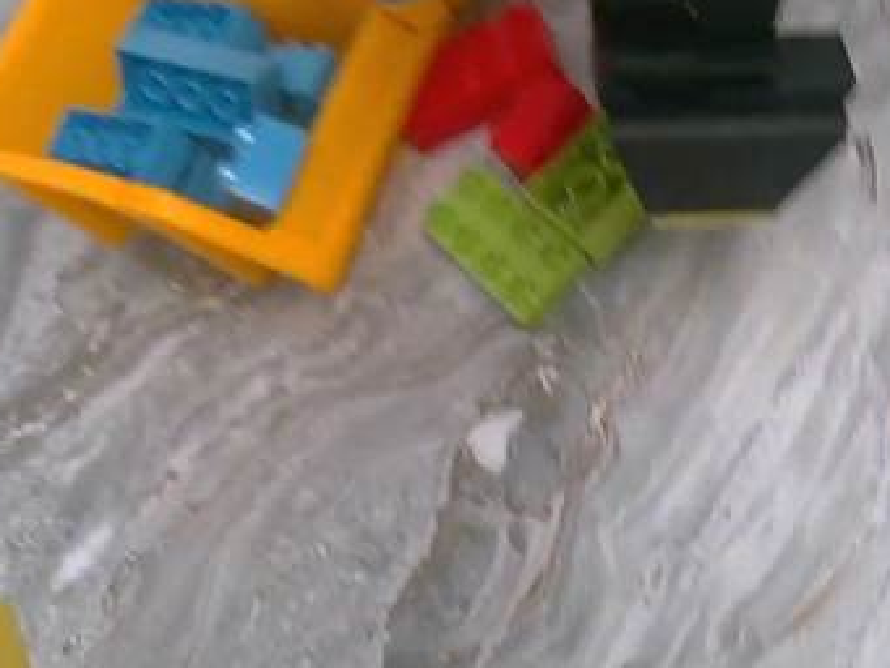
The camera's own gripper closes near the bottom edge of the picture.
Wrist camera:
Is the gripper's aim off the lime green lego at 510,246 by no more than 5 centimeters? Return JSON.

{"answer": false}

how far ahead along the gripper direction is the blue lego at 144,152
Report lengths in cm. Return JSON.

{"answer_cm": 31.2}

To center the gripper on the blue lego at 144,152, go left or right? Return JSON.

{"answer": "left"}

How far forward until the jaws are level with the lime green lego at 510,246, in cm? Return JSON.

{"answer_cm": 25.8}

